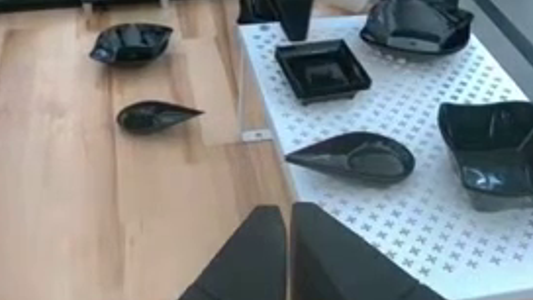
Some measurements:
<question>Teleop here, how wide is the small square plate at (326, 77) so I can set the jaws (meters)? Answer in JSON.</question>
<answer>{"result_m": 0.064}</answer>
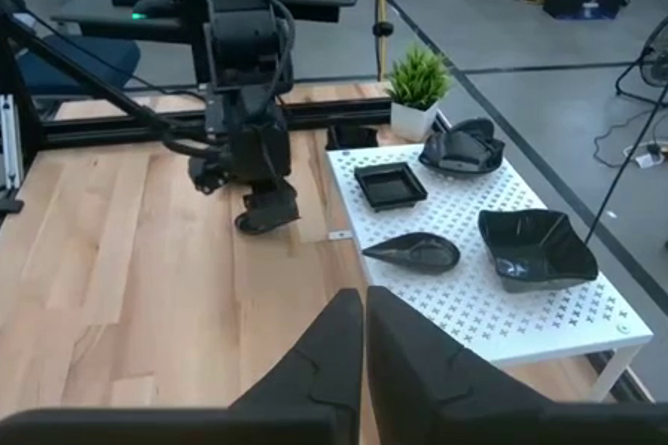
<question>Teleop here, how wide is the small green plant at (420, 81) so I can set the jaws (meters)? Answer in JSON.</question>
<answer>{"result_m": 0.099}</answer>
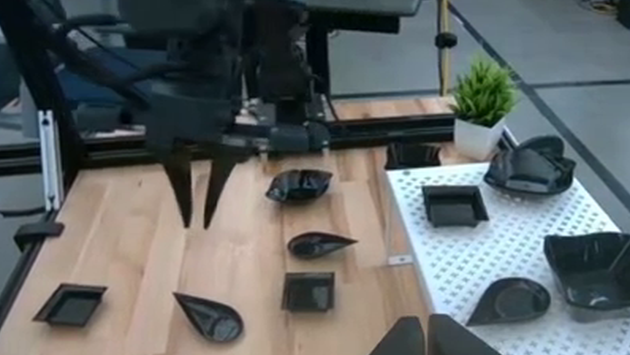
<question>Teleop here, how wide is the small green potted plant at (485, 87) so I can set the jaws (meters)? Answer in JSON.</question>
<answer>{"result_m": 0.087}</answer>
